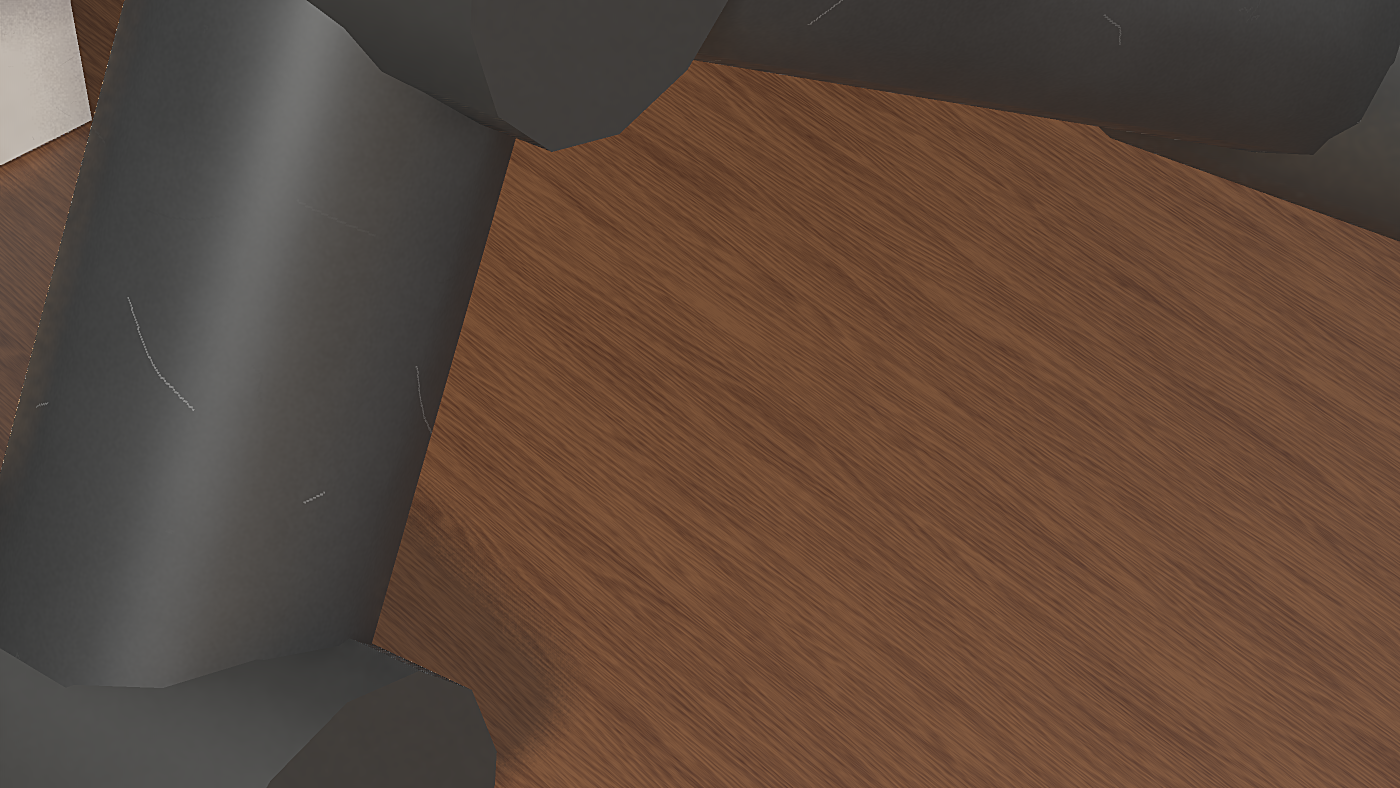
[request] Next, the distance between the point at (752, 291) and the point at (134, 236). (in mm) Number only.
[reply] 1823
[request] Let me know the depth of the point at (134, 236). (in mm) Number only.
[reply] 554
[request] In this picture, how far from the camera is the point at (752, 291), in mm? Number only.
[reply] 2373
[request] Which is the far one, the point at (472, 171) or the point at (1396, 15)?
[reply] point at (1396, 15)
